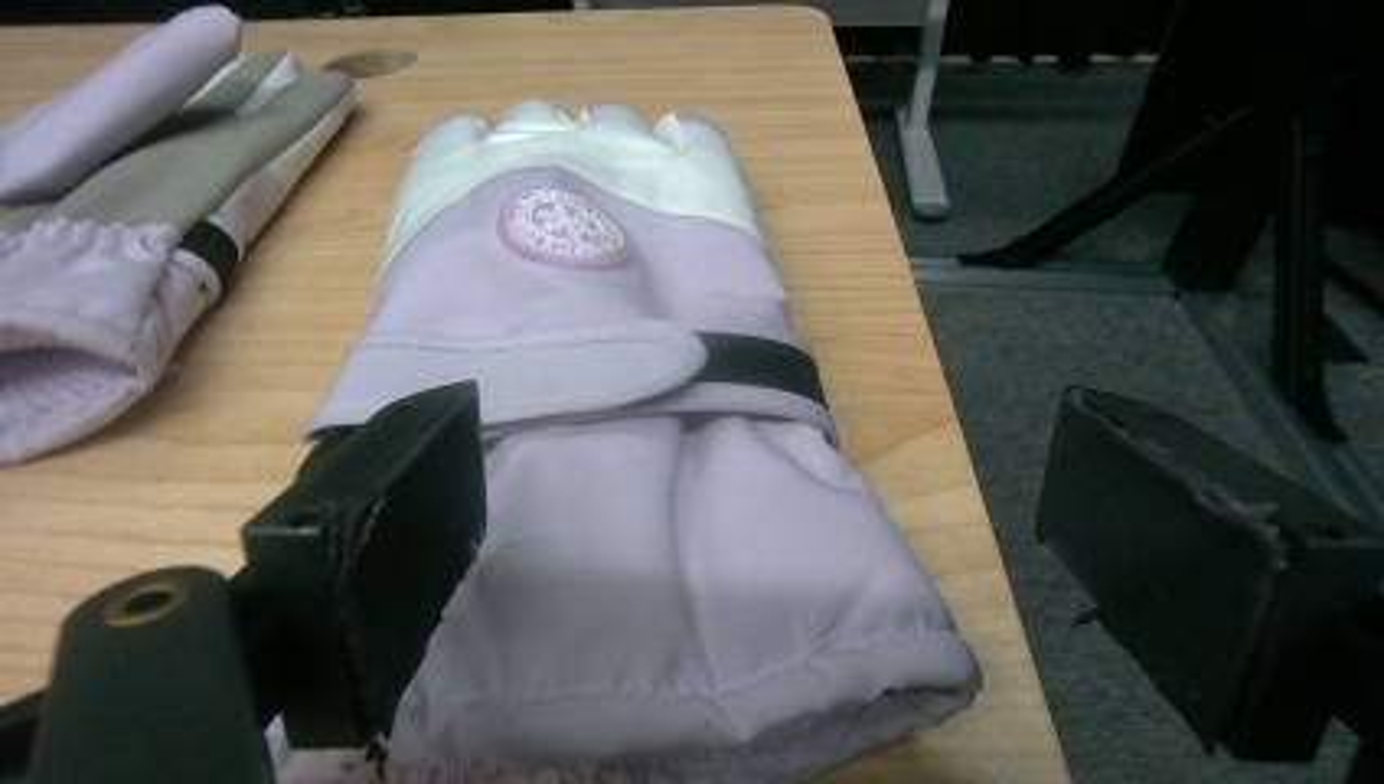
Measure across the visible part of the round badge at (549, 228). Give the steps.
Real size ≈ 2.7 cm
Opposite edges: (501, 228), (618, 228)
Size in pixels = 618 - 501 = 117 px
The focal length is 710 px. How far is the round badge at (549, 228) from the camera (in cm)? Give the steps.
Distance from the camera = focal length · real size / size in pixels = 710 · 2.7 / 117 = 16.4 cm
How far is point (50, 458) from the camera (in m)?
0.17
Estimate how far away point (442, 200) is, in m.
0.18
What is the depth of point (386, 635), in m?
0.07
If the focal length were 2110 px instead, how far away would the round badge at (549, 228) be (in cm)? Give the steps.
Distance from the camera = focal length · real size / size in pixels = 2110 · 2.7 / 117 = 48.7 cm
